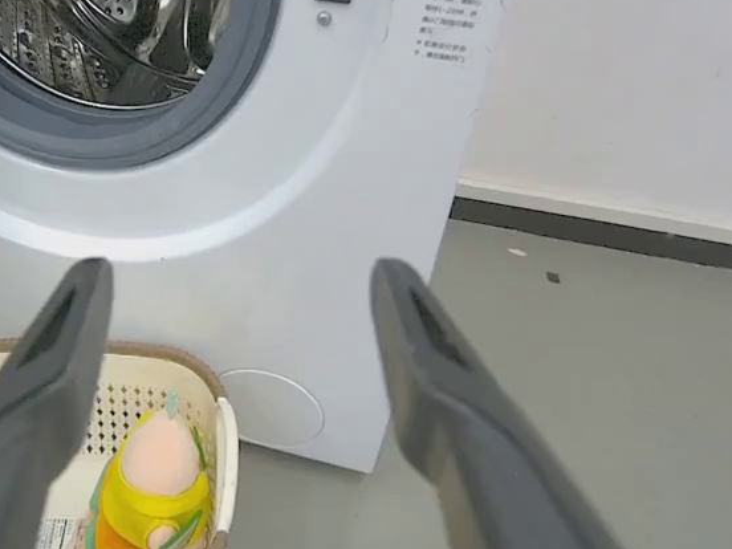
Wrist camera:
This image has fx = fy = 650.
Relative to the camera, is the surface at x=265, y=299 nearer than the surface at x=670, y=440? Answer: Yep
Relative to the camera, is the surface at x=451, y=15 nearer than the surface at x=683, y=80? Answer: Yep
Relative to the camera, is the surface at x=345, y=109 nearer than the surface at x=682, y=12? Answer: Yep
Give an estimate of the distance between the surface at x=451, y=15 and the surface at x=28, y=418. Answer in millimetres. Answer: 359
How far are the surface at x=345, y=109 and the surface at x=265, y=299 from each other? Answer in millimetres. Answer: 177
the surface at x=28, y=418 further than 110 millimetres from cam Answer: Nope
